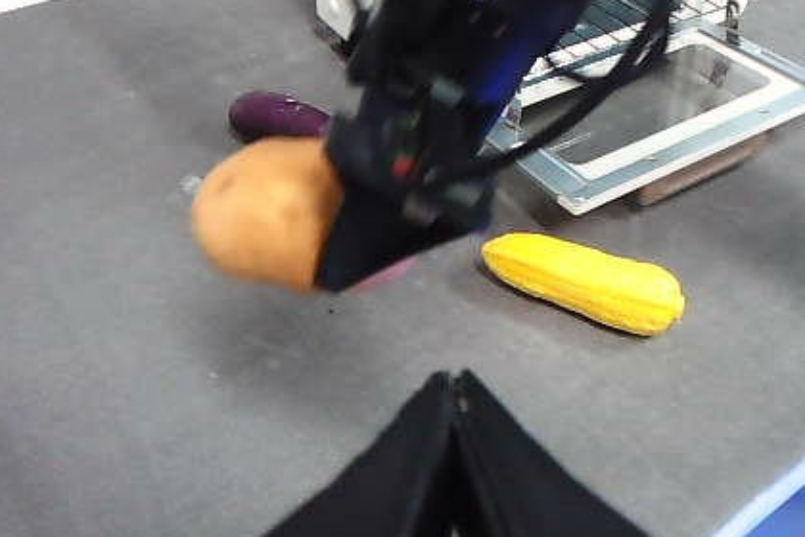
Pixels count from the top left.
Does the yellow corn cob at (625, 294) have a width smaller than 0.89 inches?
no
To reach the yellow corn cob at (625, 294), which way would the purple eggplant at (259, 116) need to slide across the image, right or left?
right
Which way in the image, up or down, should the robot move the yellow corn cob at (625, 294) to put it at the purple eggplant at (259, 116)?
up
